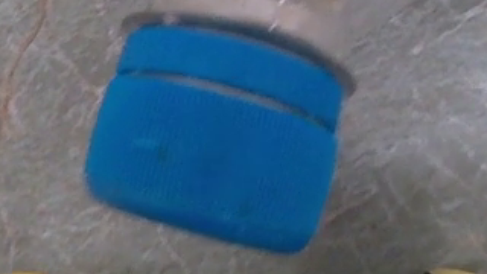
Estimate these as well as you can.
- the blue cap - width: 2.8 centimetres
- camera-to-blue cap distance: 6.4 centimetres
